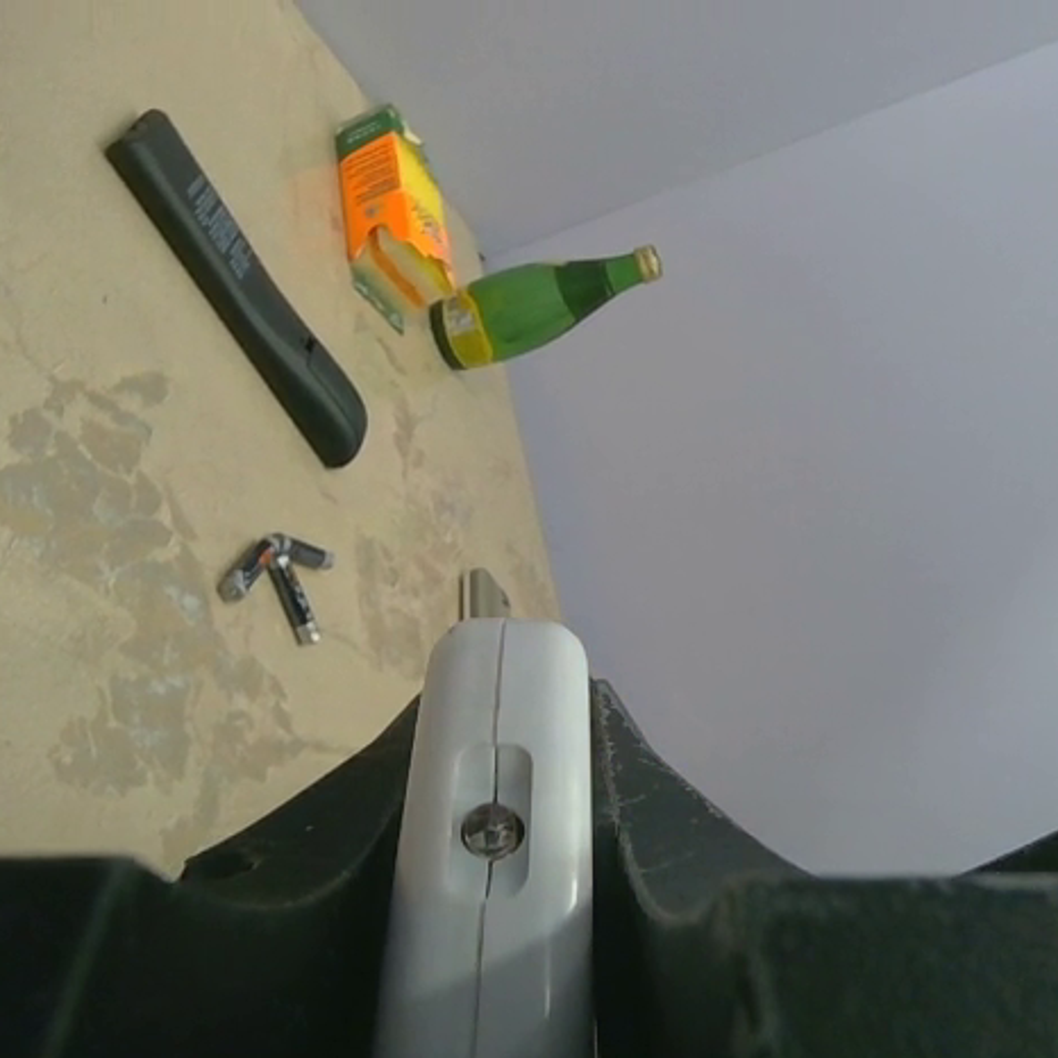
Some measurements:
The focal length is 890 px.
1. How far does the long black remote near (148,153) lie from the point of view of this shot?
It's 370mm away.
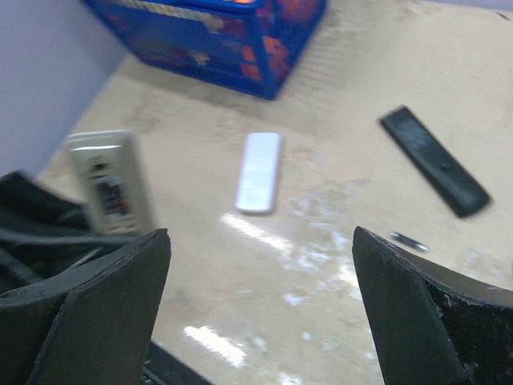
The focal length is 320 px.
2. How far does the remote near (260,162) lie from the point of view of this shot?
It's 484mm away.
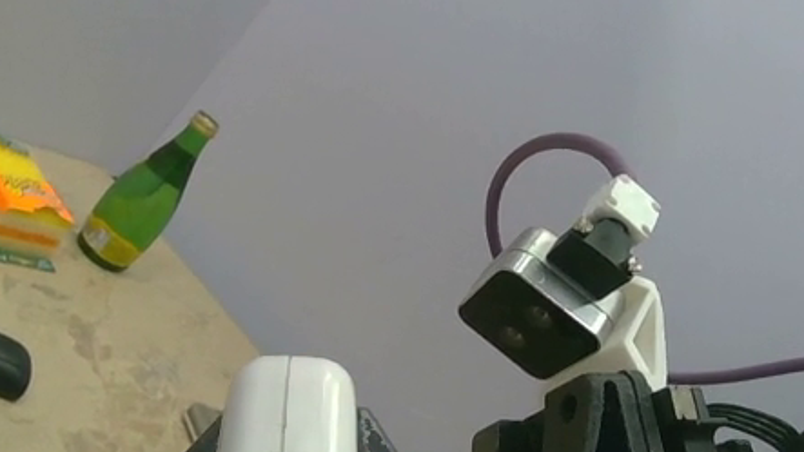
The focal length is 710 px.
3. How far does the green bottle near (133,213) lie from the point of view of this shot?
It's 703mm away.
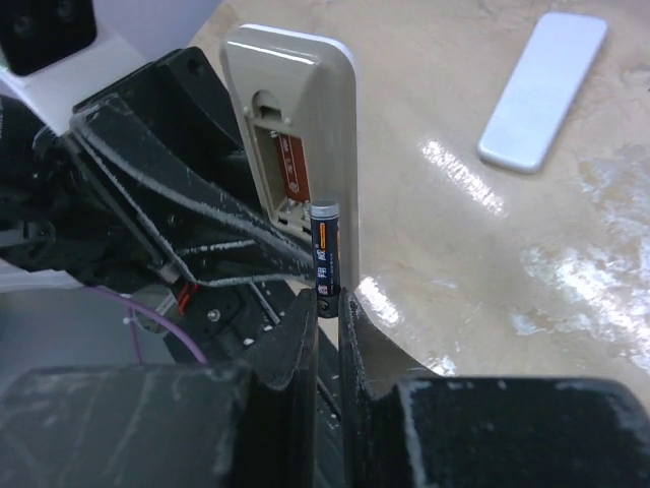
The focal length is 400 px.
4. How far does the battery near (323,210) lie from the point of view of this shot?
It's 129mm away.
